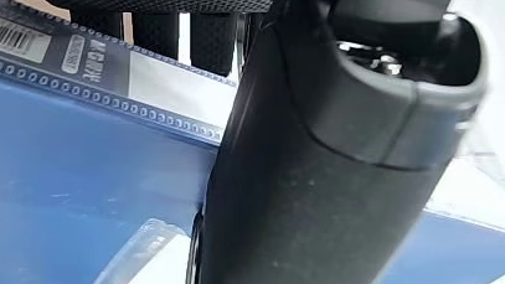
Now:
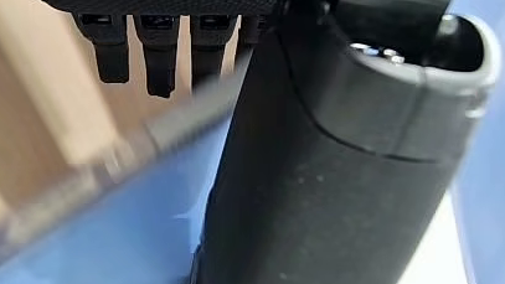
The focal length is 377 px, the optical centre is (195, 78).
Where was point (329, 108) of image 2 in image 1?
on the gripper
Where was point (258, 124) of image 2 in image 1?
on the gripper
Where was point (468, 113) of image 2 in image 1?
on the gripper
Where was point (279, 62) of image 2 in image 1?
on the gripper
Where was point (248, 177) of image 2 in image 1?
on the gripper
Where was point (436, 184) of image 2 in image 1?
on the gripper
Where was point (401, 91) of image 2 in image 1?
on the gripper
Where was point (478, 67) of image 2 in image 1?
on the gripper
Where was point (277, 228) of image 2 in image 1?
on the gripper
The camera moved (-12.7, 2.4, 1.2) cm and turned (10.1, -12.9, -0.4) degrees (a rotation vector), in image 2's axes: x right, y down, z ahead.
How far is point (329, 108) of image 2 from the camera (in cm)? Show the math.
In image 1: it moves with the camera, so can't triangulate
Depth ≈ 5.5 cm
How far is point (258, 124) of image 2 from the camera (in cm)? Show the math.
In image 1: it moves with the camera, so can't triangulate
Depth ≈ 6.5 cm
